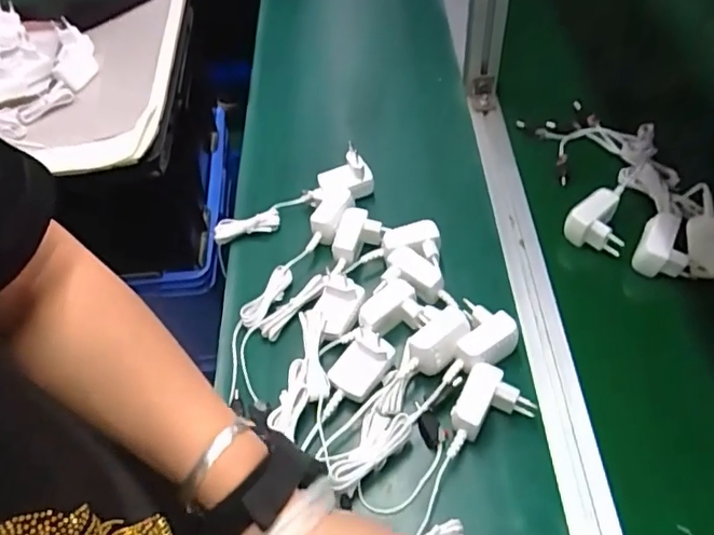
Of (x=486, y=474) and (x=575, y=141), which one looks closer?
(x=486, y=474)

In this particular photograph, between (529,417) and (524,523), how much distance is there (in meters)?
0.086

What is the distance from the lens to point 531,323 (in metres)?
0.606

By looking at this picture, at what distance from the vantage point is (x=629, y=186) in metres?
0.690

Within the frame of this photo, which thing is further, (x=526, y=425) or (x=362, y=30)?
(x=362, y=30)

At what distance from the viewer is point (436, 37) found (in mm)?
915

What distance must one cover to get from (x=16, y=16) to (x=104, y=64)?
0.143 meters

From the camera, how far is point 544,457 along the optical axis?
1.630ft

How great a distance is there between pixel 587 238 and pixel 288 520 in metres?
0.454

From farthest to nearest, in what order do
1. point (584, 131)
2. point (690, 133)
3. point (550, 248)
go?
point (690, 133)
point (584, 131)
point (550, 248)

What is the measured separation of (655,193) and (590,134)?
0.370 ft

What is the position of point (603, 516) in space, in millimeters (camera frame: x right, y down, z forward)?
(201, 203, 490)

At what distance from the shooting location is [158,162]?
28.62 inches

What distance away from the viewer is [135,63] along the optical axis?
0.964m

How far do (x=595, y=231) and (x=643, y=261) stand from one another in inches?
2.16

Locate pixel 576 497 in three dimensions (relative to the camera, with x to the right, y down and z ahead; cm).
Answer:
(17.7, 18.6, 48.5)

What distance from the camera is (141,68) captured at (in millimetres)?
959

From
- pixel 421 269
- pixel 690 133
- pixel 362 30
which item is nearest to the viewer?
pixel 421 269

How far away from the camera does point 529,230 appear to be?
665 millimetres

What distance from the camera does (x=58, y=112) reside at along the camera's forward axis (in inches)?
33.53

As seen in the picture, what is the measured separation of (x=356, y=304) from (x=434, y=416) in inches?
5.19

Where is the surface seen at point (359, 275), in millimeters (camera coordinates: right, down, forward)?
(3, 9, 646)

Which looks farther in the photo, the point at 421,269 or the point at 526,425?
the point at 421,269
